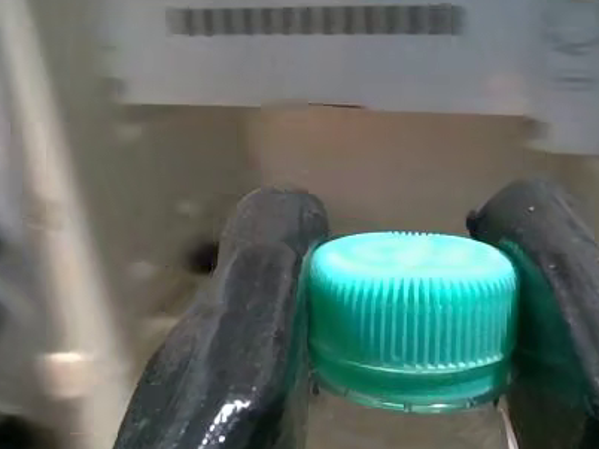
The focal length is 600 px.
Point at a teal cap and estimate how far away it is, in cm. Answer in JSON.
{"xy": [410, 315], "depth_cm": 7.1}
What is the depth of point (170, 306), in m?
0.560
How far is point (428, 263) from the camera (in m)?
0.075
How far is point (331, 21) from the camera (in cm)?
41.9
